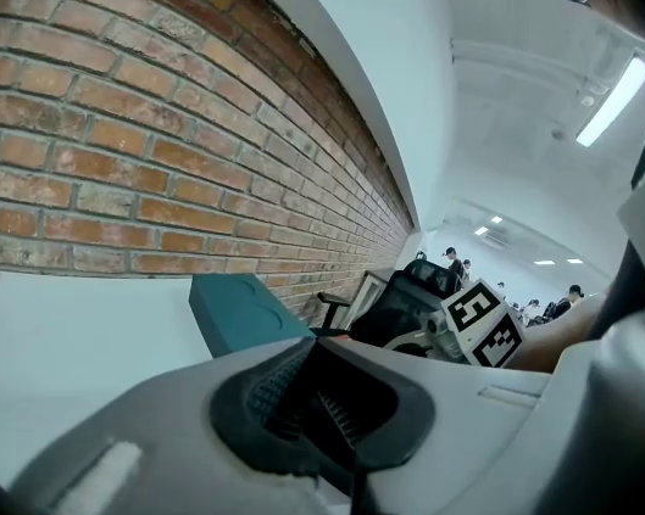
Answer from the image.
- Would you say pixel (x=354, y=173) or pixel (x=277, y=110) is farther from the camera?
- Pixel (x=354, y=173).
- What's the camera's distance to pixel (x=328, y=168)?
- Around 25.3 inches.
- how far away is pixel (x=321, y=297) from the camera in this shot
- Around 37.3 inches.
